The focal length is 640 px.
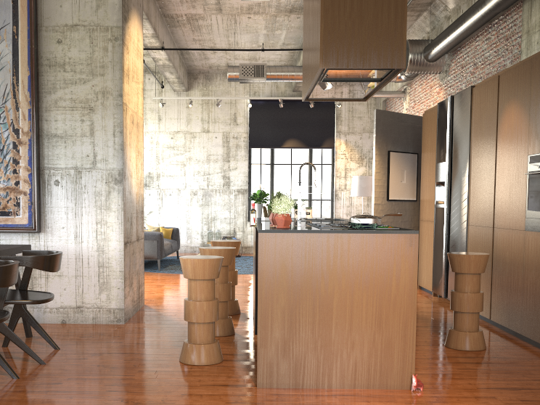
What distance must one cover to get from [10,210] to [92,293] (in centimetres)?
137

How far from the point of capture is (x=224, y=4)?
41.5 ft

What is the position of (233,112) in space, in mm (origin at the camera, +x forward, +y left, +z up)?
(18792, 1067, 2595)

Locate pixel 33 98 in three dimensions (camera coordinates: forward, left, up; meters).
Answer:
(7.43, 2.75, 1.21)

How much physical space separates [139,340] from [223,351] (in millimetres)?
1016

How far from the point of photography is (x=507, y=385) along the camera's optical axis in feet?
17.2

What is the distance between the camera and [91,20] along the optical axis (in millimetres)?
7586

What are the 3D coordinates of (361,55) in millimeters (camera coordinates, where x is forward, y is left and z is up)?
(5107, -703, 1126)

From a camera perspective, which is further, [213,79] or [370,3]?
[213,79]

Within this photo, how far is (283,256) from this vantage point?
16.5 ft

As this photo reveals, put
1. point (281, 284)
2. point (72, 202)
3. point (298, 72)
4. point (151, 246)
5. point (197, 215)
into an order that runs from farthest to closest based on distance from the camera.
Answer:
point (197, 215) > point (298, 72) > point (151, 246) > point (72, 202) > point (281, 284)

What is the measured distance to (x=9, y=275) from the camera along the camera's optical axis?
15.7 ft

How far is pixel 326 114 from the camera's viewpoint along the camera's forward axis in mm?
18843

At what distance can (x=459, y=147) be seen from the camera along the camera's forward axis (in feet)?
30.1

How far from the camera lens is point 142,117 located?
902cm

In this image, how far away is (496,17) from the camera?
10.4m

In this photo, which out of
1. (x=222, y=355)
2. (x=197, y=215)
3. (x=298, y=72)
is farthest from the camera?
(x=197, y=215)

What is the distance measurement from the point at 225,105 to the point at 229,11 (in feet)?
19.1

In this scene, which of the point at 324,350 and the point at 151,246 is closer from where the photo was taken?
the point at 324,350

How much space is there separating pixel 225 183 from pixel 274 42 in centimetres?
475

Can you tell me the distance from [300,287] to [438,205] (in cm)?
547

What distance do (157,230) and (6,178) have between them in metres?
6.65

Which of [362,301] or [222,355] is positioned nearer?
[362,301]
